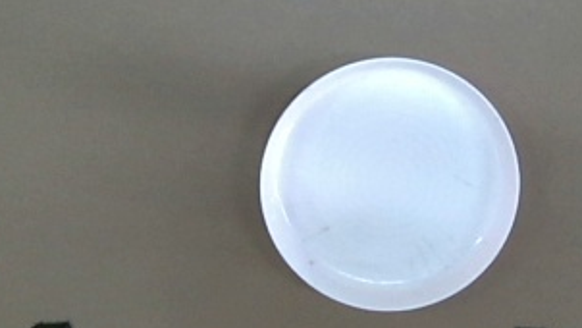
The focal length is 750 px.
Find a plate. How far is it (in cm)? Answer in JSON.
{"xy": [390, 172], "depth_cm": 54.2}
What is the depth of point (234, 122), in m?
0.543
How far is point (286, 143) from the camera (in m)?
0.530
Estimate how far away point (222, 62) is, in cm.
53.8
